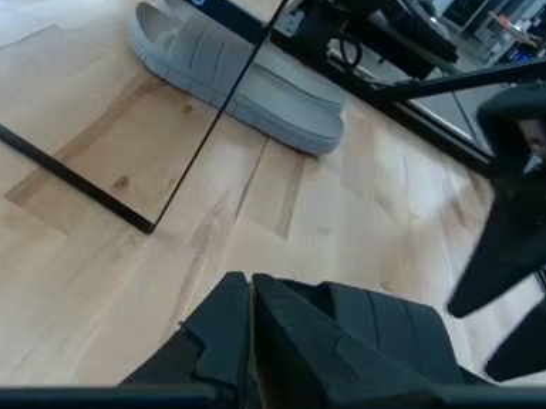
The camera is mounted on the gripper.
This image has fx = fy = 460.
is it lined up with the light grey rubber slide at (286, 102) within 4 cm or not no
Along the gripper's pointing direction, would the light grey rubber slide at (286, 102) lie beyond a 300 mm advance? yes
